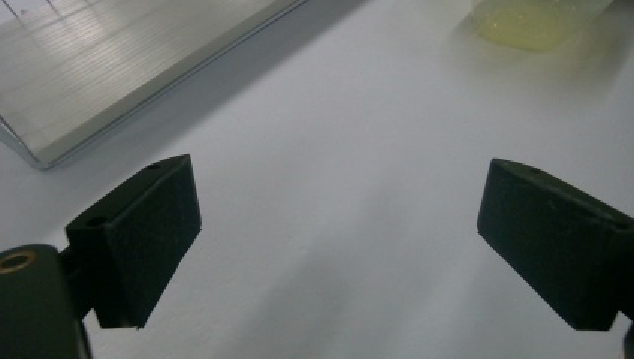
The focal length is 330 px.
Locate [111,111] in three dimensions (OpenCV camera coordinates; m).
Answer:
(-0.124, -0.041, 0.194)

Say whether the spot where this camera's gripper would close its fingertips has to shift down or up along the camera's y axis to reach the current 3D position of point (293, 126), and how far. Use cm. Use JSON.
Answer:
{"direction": "up", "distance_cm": 3.4}

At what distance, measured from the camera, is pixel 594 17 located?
0.24m

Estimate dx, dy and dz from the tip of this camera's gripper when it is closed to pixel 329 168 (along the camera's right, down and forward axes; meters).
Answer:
(-0.003, -0.008, 0.068)

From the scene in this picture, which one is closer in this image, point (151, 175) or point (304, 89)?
point (151, 175)

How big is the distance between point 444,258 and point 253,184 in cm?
10.2

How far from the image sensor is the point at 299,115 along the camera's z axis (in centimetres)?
20.2

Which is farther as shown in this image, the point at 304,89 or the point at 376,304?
the point at 304,89

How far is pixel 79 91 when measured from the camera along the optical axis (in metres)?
0.20

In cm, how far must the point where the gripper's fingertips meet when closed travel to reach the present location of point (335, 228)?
5.2

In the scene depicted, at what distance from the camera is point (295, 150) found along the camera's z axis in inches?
7.34

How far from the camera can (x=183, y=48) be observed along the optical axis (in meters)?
0.22

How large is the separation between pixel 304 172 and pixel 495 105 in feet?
0.42

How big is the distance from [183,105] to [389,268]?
16.2cm

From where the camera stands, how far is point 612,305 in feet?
0.21

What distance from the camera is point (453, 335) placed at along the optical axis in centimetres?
13.1

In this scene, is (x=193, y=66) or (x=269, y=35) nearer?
(x=193, y=66)

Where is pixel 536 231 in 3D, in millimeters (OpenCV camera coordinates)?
(53, 12, 77)

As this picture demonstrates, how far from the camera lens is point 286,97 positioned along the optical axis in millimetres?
210

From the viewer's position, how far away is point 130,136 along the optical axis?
19.7 cm

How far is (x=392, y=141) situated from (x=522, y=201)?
111mm

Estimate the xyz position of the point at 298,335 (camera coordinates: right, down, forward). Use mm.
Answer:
(-8, 64, 133)

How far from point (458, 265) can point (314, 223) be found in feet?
0.23

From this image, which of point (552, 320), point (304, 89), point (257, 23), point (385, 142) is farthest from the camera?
point (257, 23)

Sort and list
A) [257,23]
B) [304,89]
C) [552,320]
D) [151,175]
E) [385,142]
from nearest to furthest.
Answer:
[151,175] < [552,320] < [385,142] < [304,89] < [257,23]

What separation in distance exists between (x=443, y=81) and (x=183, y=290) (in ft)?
0.64

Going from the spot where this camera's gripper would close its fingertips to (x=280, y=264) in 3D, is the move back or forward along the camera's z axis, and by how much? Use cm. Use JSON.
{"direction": "forward", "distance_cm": 3.9}
